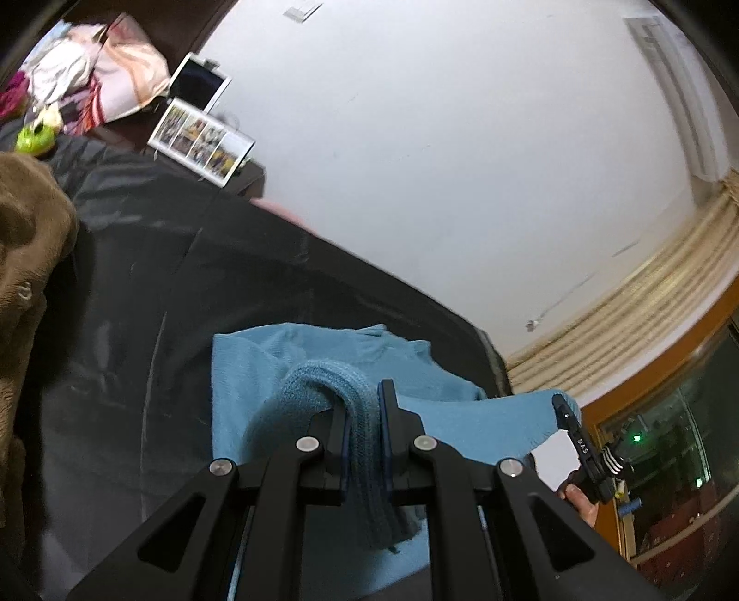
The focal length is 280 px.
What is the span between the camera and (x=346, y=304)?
1.291ft

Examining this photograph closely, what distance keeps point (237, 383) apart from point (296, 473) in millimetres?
149

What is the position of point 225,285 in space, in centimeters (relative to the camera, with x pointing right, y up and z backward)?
(-14.3, 3.0, -27.0)

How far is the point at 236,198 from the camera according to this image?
354mm

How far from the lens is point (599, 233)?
0.864 meters

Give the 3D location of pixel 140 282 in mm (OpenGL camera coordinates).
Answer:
(-203, 30, -197)

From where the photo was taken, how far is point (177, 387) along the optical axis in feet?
0.599

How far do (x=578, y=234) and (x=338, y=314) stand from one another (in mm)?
1113

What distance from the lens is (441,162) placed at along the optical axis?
2.651 ft

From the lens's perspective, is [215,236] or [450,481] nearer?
[450,481]

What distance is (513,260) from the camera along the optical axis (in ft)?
3.345

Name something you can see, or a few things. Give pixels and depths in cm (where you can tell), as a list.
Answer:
- brown garment (27, 258)
- blue knitted sweater (259, 370): 20.6 cm

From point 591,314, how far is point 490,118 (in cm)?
100.9

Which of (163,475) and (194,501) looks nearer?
(194,501)

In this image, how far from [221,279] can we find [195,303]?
45 millimetres

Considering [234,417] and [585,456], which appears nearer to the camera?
[234,417]

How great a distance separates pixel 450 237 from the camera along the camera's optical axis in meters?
0.991

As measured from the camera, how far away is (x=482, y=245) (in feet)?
3.259
